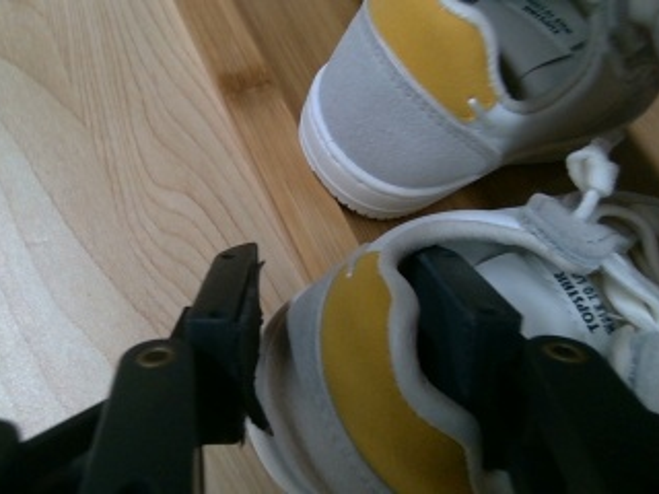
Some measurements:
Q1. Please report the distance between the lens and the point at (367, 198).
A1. 145 millimetres

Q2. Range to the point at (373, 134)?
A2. 128 millimetres

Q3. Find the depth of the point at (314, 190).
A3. 157 millimetres

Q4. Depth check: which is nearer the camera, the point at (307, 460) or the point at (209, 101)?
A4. the point at (307, 460)

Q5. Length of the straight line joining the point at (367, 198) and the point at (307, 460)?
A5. 85 millimetres

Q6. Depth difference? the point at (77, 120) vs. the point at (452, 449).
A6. 84 millimetres

